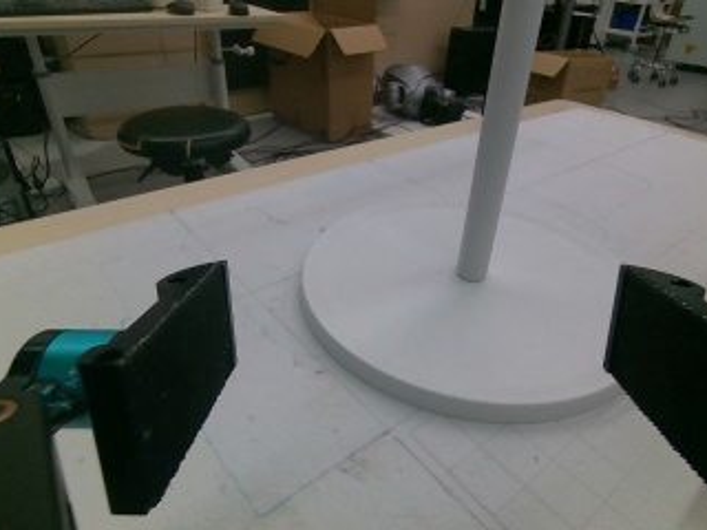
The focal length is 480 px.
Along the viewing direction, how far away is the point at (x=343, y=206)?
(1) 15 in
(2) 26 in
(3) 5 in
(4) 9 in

1

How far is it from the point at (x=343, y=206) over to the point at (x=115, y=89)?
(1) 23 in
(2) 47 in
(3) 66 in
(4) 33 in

3

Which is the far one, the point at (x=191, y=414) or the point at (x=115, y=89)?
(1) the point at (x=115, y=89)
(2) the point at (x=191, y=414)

1

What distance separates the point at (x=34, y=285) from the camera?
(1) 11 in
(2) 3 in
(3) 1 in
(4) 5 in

1

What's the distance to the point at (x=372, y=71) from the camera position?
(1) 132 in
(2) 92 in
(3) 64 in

2

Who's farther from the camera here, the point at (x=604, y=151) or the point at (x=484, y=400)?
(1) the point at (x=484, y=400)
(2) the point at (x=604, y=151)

2

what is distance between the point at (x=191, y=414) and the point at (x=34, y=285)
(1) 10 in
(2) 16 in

1

